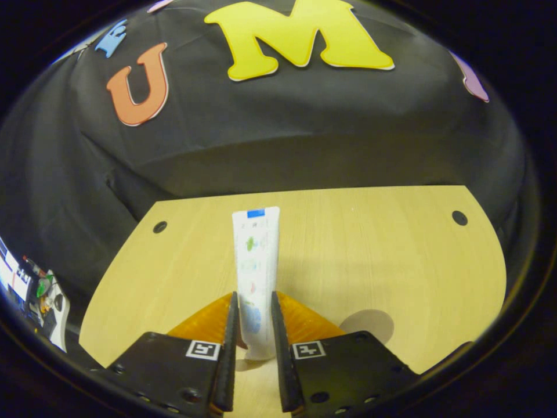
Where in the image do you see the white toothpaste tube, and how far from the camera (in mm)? 256,255, 131 mm
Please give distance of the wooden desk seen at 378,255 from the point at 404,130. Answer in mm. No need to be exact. Around 323 mm.
